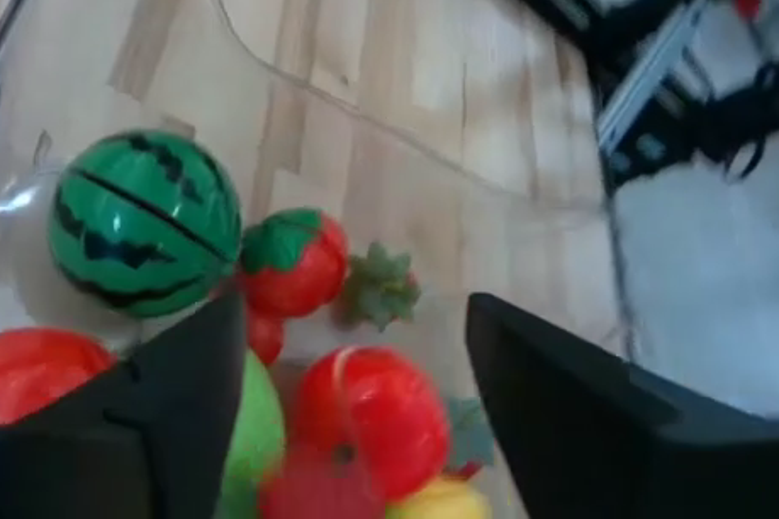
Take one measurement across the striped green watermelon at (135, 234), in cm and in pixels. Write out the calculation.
Real size ≈ 5.7 cm
Opposite edges: (83, 290), (209, 155)
Size in pixels = sqrt((209 - 83)^2 + (290 - 155)^2) = 185 px
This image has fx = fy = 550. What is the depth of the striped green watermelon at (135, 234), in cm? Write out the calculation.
Depth = focal length * real size / size in pixels = 550 * 5.7 / 185 = 16.9 cm
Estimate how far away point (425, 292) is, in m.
0.306
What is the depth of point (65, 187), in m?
0.163
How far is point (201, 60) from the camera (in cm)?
26.3
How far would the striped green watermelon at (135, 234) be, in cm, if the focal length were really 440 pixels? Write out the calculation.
Depth = focal length * real size / size in pixels = 440 * 5.7 / 185 = 13.6 cm
